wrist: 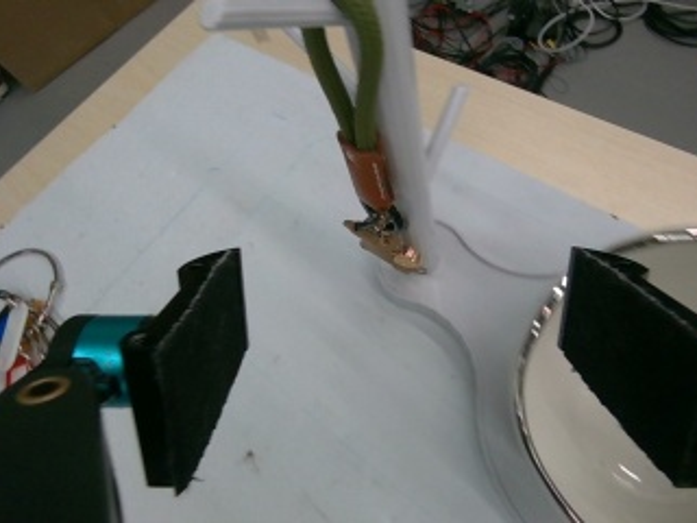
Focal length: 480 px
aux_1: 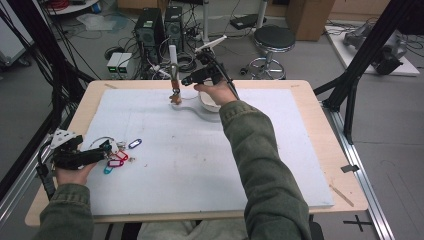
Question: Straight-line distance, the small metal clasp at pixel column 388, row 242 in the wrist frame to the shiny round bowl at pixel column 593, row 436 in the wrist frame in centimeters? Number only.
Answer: 13.6

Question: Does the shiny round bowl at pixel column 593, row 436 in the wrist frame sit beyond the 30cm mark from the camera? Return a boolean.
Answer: false

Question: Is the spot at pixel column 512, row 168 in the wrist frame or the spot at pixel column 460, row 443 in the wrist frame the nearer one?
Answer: spot at pixel column 460, row 443 in the wrist frame

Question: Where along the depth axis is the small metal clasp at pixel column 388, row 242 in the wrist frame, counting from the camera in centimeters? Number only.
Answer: 24.1

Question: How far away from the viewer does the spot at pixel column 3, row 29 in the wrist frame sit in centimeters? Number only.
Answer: 145.7

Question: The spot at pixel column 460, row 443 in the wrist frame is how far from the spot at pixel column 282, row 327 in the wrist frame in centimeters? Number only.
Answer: 12.7

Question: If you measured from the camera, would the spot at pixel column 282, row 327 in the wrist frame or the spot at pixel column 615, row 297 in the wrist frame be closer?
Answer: spot at pixel column 615, row 297 in the wrist frame

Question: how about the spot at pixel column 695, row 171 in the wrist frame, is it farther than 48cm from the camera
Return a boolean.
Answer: false

